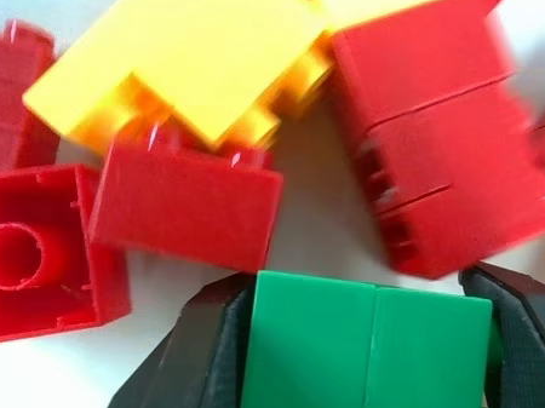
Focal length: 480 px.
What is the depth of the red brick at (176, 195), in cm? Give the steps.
Actual span ≈ 3.0 cm
Edge pixels: (101, 180), (277, 215)
Apparent span = √((277 - 101)² + (215 - 180)²) = 179 px
Depth = focal length · actual span / apparent span = 480 · 3.0 / 179 = 8.0 cm
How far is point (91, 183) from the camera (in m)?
0.085
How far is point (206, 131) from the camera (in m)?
0.082
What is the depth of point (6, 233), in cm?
8.5
